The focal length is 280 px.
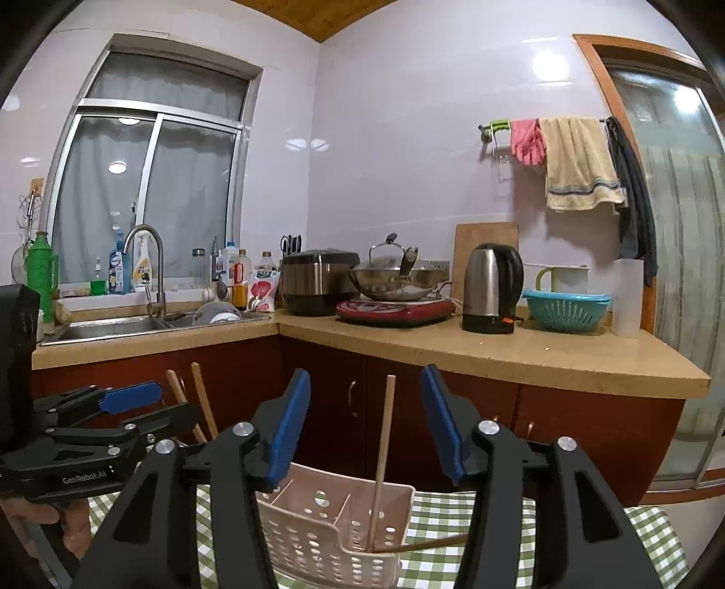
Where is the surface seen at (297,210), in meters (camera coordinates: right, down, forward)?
(-0.411, -0.575, 1.587)

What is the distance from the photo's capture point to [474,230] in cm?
98.3

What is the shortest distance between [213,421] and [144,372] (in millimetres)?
526

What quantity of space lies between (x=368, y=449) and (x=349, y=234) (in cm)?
106.3

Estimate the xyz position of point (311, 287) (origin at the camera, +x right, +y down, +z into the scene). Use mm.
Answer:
(-189, -64, 968)

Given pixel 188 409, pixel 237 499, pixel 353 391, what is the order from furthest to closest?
pixel 353 391
pixel 188 409
pixel 237 499

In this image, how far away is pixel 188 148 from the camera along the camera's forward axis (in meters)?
1.182

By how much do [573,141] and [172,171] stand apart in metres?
1.860

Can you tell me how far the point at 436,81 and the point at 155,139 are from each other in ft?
4.750

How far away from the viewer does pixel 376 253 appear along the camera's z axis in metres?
0.800

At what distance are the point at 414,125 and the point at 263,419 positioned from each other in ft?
4.578

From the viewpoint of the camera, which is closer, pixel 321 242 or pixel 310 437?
pixel 310 437

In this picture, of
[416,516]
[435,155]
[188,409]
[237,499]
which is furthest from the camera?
[435,155]

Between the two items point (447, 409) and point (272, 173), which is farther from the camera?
point (272, 173)

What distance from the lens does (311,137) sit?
1586 millimetres

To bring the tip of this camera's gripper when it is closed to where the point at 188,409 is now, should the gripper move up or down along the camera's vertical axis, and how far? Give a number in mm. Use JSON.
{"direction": "down", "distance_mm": 26}

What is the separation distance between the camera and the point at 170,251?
3.892 ft

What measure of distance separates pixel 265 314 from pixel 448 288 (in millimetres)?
731

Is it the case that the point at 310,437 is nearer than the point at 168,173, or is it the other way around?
the point at 310,437

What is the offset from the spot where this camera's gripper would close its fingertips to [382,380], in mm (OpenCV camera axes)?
(40, 137, 498)

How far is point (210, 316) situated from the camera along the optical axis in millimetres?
879

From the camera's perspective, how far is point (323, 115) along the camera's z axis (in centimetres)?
150.7

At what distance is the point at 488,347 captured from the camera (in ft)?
1.734

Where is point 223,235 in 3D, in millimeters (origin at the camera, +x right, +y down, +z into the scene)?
(-816, -406, 1421)

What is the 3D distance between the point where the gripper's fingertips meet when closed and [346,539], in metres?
0.190

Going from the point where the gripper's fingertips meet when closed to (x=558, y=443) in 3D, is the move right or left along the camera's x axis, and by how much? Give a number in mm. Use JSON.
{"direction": "right", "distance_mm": 58}

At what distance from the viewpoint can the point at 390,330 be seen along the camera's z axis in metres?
0.738
